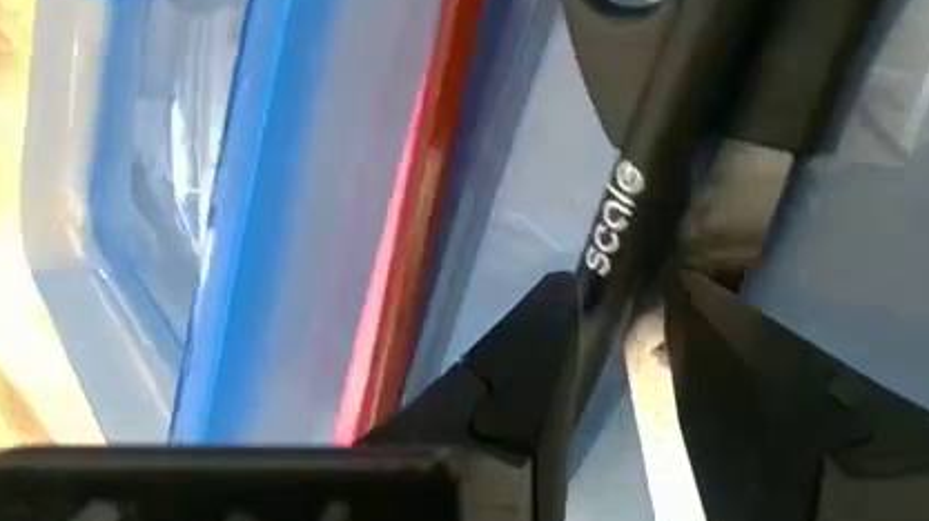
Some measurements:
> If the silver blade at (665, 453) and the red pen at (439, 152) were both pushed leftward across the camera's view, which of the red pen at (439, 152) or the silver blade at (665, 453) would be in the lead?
The red pen
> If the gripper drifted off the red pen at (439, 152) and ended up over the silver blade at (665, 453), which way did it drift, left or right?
Right
